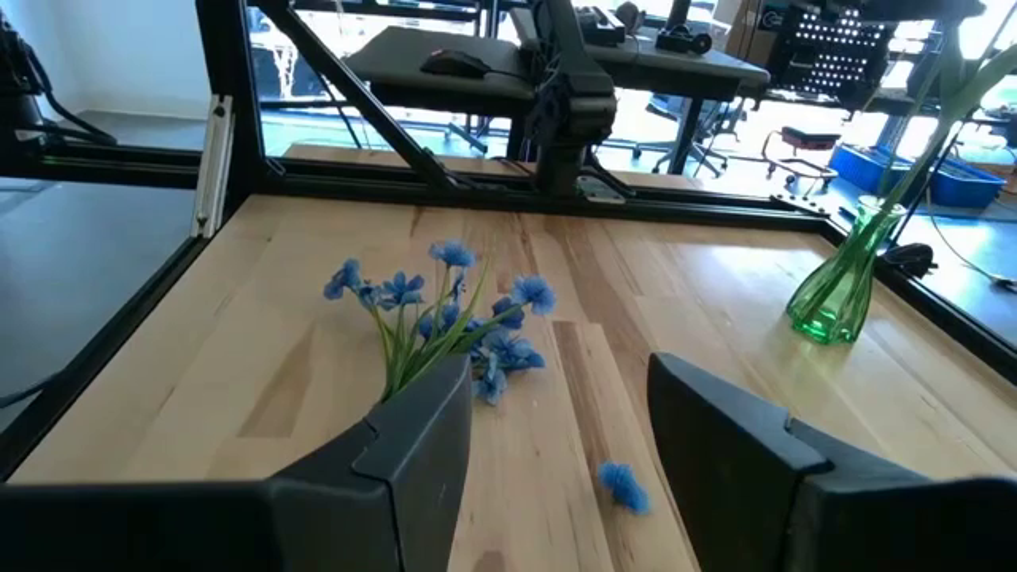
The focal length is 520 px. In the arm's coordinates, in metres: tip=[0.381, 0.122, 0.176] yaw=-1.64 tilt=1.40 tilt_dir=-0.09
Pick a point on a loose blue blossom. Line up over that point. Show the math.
Loose blue blossom: at (623, 488)
Going straight down, the gripper lands: below the picture
Error right in the picture ≈ 0.068 m
Error up in the picture ≈ 0.118 m
Picture right, in the arm's axes = (cos(yaw), sin(yaw)) = (cos(-1.64), sin(-1.64)) = (-0.069, -0.998)
Picture up, in the arm's axes = (-sin(yaw), cos(yaw)) = (0.998, -0.069)
Move = error right · picture right + error up · picture up = 0.068 · (-0.069, -0.998) + 0.118 · (0.998, -0.069) = (0.113, -0.076) m
New position = tip + move = (0.381, 0.122) + (0.113, -0.076) = (0.494, 0.046) m
Distance to move = √(0.113² + (-0.076)²) = 0.136 m
Lined up already (within 0.02 m)? 0.136 ≥ 0.02, so no
